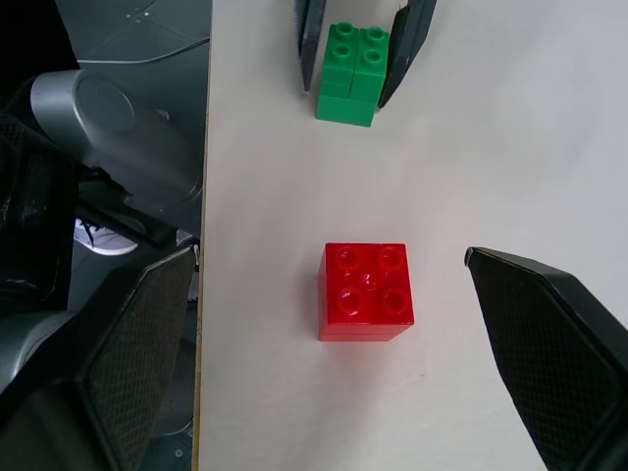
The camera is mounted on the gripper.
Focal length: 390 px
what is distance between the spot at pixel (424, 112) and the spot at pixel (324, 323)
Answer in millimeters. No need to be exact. 145 mm
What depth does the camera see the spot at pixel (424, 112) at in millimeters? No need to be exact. 225 mm
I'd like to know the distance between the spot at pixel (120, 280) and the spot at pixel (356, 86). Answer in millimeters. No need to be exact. 154 mm
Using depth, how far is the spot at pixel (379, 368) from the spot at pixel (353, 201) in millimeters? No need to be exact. 82 mm
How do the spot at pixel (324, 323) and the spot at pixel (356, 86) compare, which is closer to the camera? the spot at pixel (324, 323)
